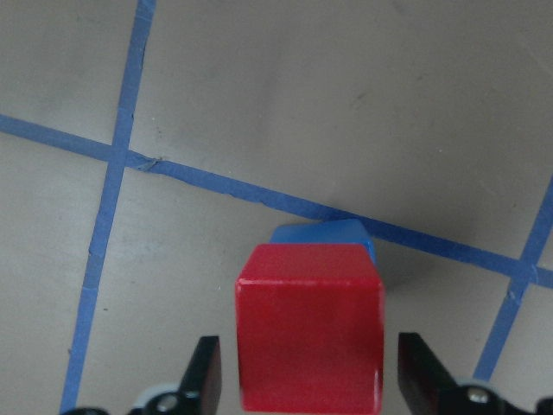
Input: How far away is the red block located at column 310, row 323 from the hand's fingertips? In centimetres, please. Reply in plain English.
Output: I'd put it at 3.3 centimetres.
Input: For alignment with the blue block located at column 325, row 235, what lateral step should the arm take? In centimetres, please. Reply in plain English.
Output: I'd say 1.1 centimetres right.
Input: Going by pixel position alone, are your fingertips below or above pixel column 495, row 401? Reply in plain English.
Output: In the picture, the fingertips are above pixel column 495, row 401.
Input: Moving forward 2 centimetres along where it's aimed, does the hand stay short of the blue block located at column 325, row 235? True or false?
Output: true
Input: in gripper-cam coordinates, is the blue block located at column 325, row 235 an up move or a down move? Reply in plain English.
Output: Up, in the camera frame.
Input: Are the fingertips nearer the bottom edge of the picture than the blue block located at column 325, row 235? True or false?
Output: True.
